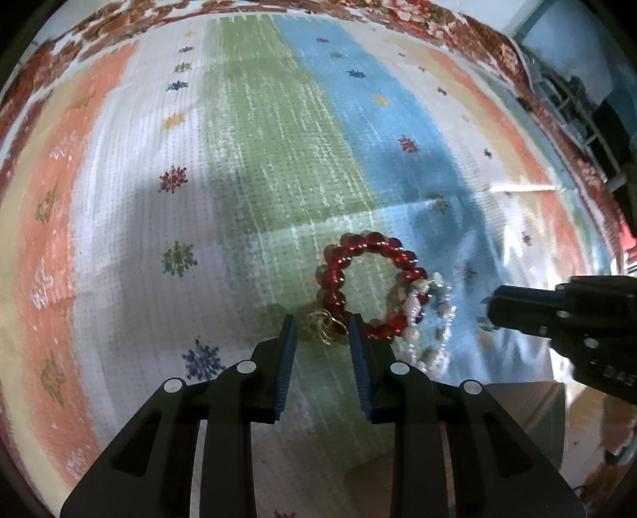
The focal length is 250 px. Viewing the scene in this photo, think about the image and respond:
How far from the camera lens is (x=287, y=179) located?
15.4 centimetres

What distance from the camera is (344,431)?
11.8cm

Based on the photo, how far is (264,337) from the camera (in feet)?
0.41

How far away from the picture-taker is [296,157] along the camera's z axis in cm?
16.0

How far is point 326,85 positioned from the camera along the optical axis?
196mm

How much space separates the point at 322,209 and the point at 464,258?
0.390 feet

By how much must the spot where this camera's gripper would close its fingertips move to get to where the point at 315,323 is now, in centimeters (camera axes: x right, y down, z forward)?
(-0.4, -0.2, 0.3)

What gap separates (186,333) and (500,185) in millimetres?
329

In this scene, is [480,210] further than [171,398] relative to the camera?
Yes

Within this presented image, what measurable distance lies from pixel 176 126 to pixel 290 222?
0.414 ft

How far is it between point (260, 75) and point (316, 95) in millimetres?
62

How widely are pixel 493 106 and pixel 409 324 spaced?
493 mm

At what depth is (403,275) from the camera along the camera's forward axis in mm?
156

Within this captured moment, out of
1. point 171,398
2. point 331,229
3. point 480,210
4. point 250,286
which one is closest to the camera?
point 171,398

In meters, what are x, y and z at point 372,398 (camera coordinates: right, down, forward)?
(0.016, 0.044, 0.070)

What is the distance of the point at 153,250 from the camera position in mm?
119

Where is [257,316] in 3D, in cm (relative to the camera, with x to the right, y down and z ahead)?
(-3.5, 2.8, 12.6)

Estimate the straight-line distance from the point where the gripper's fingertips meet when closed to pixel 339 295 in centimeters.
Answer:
2.2

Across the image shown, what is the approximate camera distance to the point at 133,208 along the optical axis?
122 mm

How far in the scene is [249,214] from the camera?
140mm

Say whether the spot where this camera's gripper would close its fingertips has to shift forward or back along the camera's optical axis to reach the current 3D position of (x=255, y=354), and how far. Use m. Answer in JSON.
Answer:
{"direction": "back", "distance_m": 0.043}

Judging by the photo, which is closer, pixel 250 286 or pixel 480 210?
pixel 250 286

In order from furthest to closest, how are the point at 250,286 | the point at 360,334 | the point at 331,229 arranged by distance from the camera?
the point at 331,229
the point at 250,286
the point at 360,334

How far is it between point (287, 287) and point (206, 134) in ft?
0.42

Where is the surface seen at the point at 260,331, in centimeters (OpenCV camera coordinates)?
(-3.3, 3.6, 12.4)

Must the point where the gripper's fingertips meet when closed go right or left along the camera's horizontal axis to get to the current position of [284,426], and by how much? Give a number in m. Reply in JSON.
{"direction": "left", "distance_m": 0.021}

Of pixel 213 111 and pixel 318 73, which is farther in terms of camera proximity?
pixel 318 73
